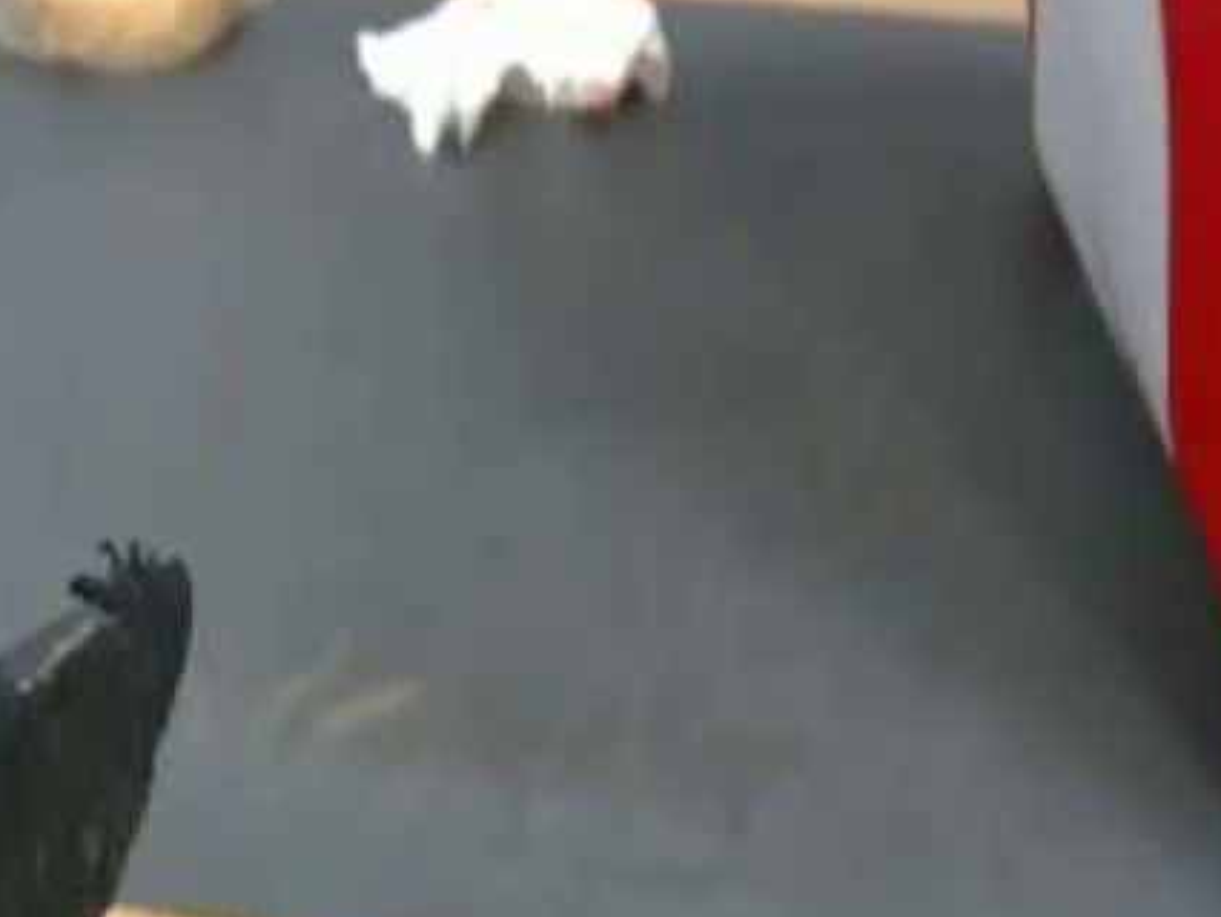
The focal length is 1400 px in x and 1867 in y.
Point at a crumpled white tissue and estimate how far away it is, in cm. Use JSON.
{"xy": [514, 47], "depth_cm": 46.3}
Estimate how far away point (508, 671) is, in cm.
27.1
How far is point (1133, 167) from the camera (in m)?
0.269
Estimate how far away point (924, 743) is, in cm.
25.6
